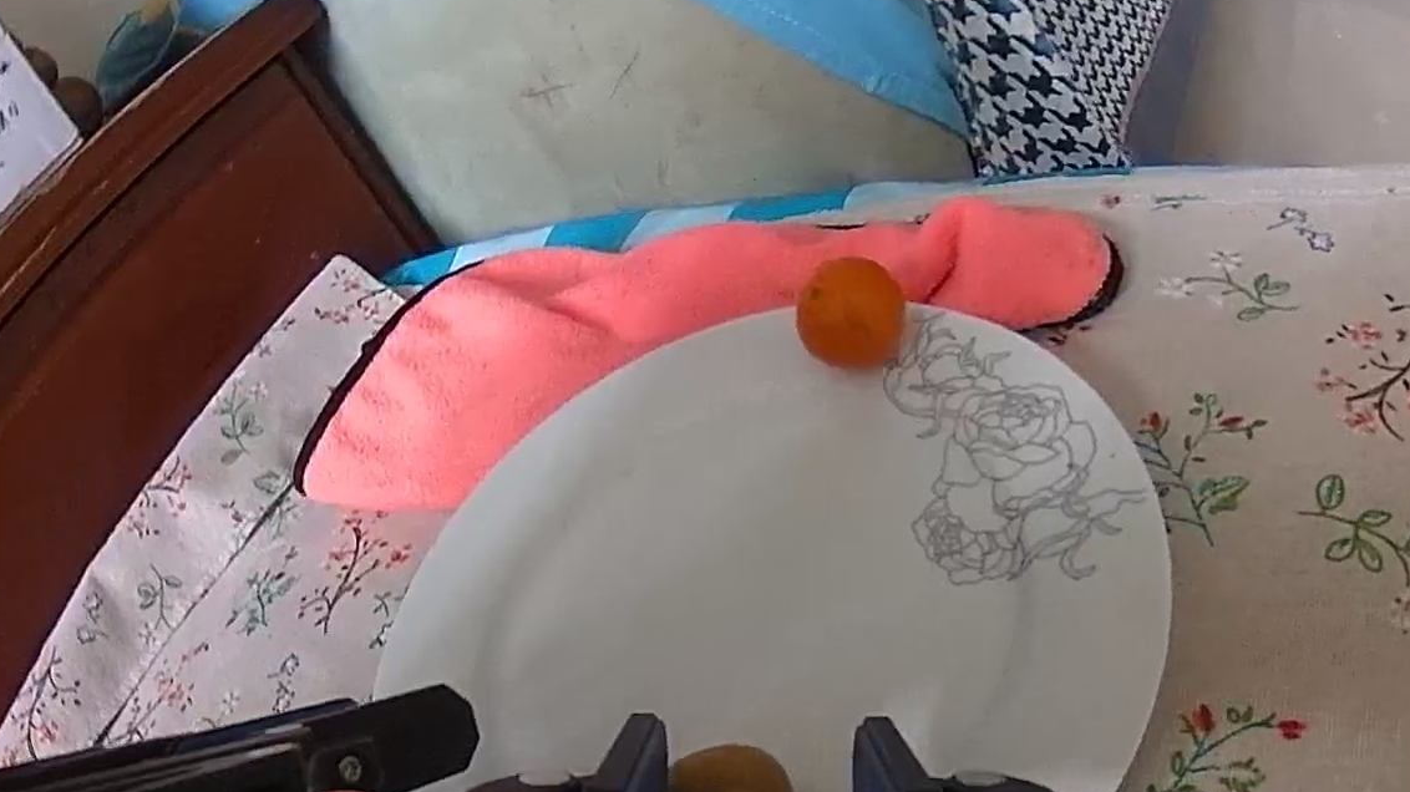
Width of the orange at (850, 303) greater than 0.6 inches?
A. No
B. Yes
B. Yes

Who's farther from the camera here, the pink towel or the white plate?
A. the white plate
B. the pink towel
B. the pink towel

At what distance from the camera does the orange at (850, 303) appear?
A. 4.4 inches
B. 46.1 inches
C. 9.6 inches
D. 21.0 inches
C. 9.6 inches

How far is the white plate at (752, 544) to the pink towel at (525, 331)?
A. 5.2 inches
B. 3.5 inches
A. 5.2 inches

